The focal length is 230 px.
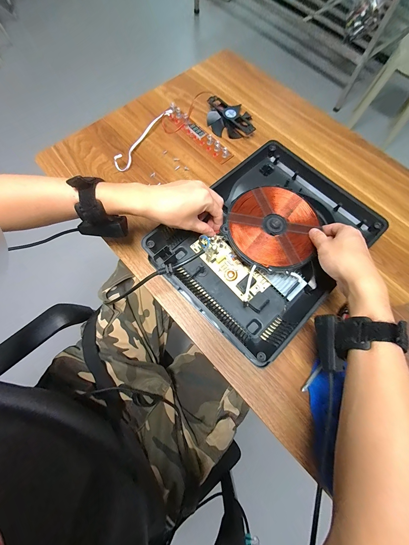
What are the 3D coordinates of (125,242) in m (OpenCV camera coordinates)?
(-0.150, -0.057, 0.445)

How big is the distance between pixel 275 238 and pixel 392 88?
6.329ft

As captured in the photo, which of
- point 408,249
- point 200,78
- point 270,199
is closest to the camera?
point 270,199

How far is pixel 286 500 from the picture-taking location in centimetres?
45.8

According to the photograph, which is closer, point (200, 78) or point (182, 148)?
point (182, 148)

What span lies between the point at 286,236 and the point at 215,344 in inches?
8.32

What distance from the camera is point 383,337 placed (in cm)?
23.1

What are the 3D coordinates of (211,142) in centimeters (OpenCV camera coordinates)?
(1.5, -29.2, 52.4)

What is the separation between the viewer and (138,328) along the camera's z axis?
485 millimetres

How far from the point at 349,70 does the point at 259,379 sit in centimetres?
205.7

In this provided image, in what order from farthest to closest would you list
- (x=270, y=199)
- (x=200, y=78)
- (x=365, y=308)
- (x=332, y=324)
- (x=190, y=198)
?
(x=200, y=78)
(x=270, y=199)
(x=190, y=198)
(x=332, y=324)
(x=365, y=308)

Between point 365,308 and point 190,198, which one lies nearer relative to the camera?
point 365,308

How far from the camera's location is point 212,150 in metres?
0.522

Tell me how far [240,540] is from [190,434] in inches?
6.72

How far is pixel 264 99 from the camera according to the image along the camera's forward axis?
58.8 centimetres

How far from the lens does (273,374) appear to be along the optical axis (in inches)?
14.56

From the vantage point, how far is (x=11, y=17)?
176.6 cm

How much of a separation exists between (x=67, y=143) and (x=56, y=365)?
475 millimetres

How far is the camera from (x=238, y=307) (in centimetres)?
38.4

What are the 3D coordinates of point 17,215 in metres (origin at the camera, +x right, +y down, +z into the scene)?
(-0.241, -0.074, 0.301)

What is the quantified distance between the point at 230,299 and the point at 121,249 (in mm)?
223

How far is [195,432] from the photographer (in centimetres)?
45.9

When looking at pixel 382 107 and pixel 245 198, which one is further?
pixel 382 107
